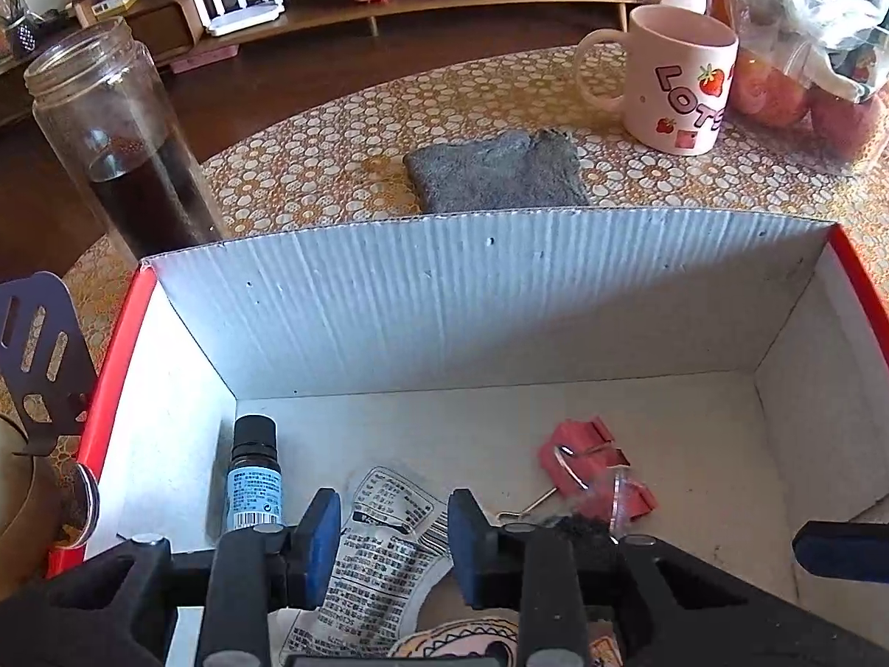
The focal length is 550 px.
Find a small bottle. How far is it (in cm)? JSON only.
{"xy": [254, 472], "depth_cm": 23.3}
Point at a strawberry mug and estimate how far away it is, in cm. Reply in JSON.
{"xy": [680, 53], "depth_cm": 27.9}
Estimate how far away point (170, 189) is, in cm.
26.6
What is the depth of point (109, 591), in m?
0.08
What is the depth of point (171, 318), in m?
0.21
